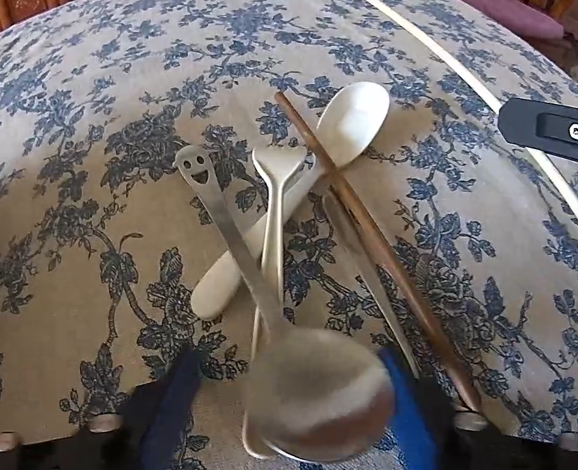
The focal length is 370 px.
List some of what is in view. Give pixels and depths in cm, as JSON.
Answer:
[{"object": "blue-flowered tablecloth", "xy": [146, 77], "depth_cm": 24.5}, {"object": "slim white plastic spoon", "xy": [275, 209], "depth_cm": 14.9}, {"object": "dark brown wooden chopstick", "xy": [368, 233], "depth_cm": 15.5}, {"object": "broad cream ceramic soup spoon", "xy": [344, 131], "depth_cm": 18.7}]

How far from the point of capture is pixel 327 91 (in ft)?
0.750

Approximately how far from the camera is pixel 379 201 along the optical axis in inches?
6.76

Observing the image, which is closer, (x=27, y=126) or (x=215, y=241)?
(x=215, y=241)

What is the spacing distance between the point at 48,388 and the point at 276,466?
0.094 m

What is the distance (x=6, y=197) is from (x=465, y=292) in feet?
0.829

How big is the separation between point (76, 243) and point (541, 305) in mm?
219

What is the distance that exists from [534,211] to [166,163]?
0.663 feet

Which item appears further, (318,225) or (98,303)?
(318,225)

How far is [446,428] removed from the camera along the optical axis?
2.84 inches

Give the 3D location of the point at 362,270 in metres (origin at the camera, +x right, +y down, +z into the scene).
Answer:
(0.030, 0.014, 0.149)

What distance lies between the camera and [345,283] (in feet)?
0.478

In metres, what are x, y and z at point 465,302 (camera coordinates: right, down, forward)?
(0.074, 0.027, 0.140)

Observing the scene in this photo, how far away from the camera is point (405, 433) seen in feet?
0.279

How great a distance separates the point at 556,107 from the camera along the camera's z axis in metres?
0.101

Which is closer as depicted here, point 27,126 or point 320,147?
point 320,147

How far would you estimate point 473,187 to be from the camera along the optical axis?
0.180 m

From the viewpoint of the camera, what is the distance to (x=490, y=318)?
0.444 ft
